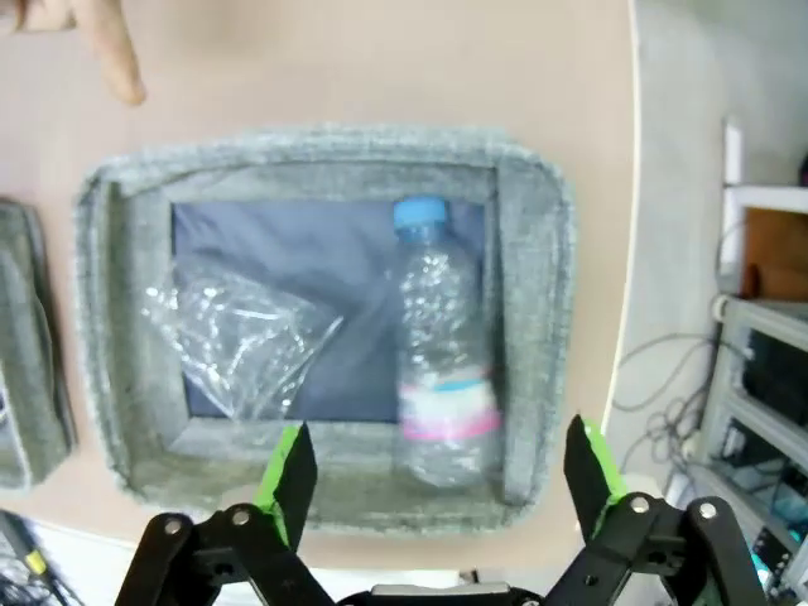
Taking its longest dimension, the bottle measures about 8 in.
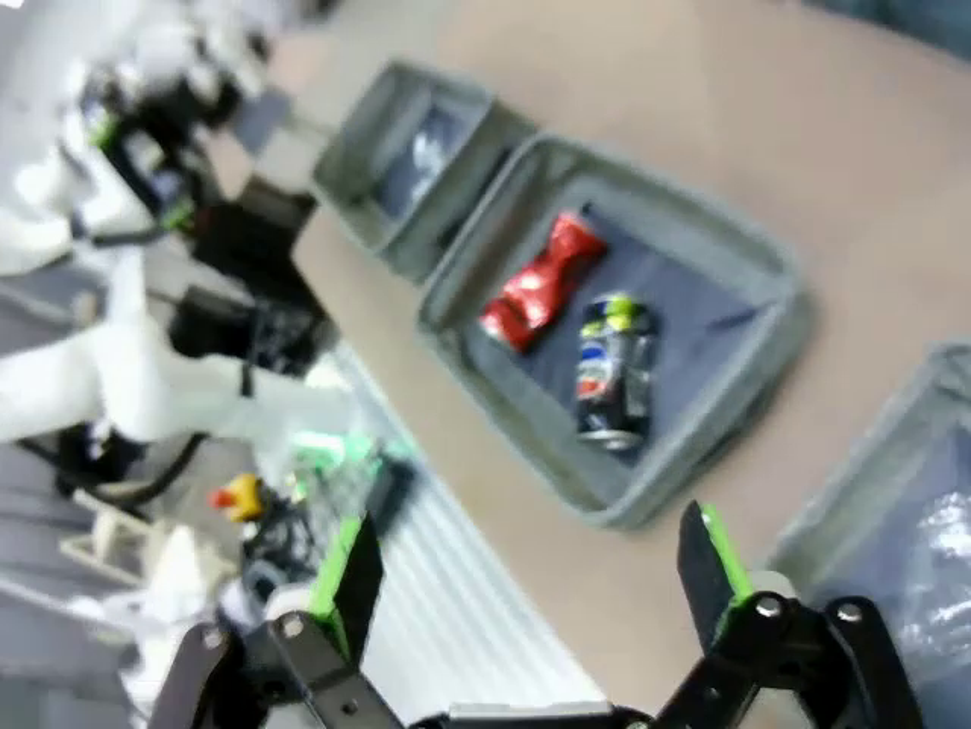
Taking its longest dimension, the red can measures about 5 in.
